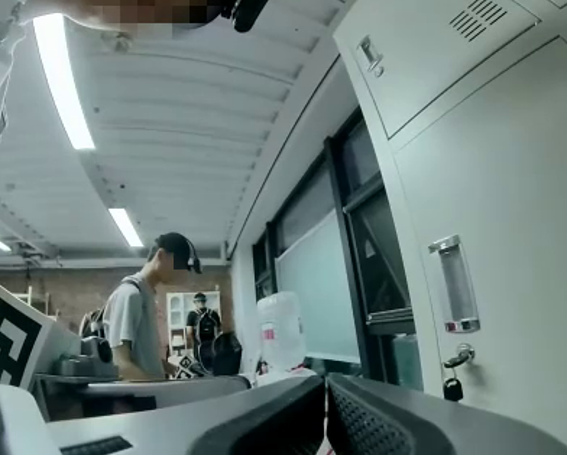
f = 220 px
Operator: Give the 3D distance separating point <301, 338> and point <190, 113>. Use meters.
Robot: 1.98
Operator: Of point <252, 125> and the door handle located at <447, 281>, which one is farther from the camera?
Robot: point <252, 125>
Operator: is point <301, 338> nearer to camera compared to point <222, 309>
Reply YES or NO.
Robot: YES
